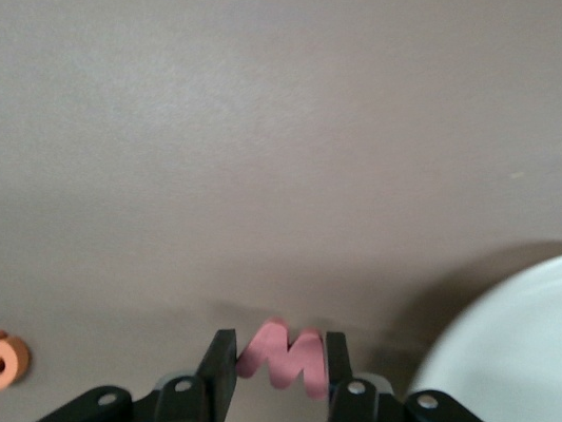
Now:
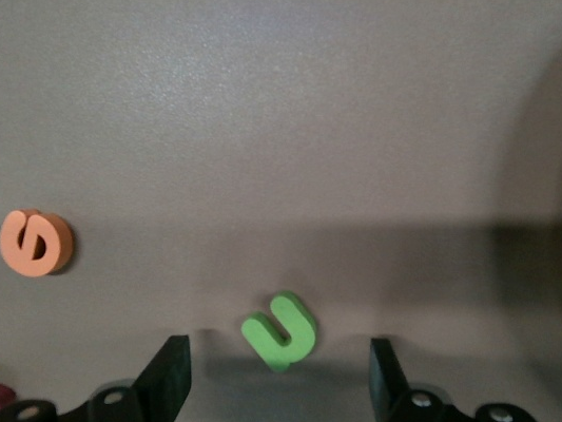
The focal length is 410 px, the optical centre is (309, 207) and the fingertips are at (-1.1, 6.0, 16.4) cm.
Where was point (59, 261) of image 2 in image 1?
[17, 373]
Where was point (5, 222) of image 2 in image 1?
out of view
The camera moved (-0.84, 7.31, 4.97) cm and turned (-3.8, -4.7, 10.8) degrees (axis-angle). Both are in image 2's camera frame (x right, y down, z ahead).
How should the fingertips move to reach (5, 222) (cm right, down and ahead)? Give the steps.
Same point in image 1: out of view, so can't triangulate
Depth by eye ≈ 15.7 cm
Right of the camera ≈ -11.8 cm
Down from the camera ≈ 0.6 cm
From the fingertips = (right, down, depth) - fingertips = (-11.8, 0.6, 15.7) - (-1.1, 6.0, 16.4) = (-10.7, -5.4, -0.7) cm
Between the fingers? no
